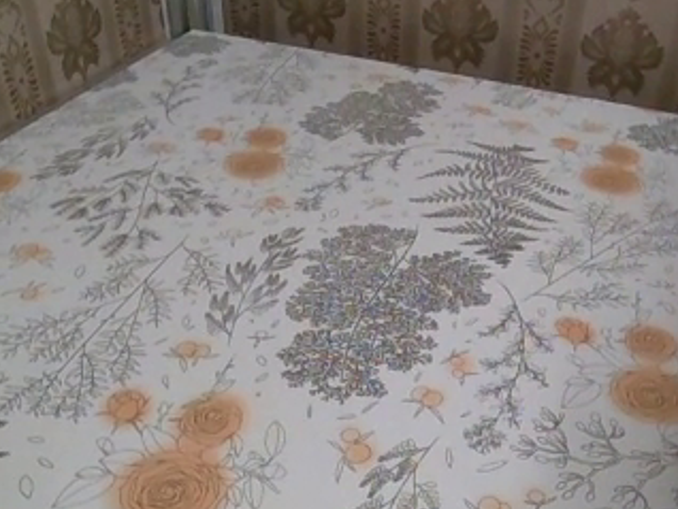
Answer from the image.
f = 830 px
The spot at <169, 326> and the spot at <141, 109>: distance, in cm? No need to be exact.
27
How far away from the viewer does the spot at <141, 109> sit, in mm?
644
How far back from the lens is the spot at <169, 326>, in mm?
422
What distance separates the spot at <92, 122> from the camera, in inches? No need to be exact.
24
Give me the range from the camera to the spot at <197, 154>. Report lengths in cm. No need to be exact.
58
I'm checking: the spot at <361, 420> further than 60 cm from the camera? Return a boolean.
False
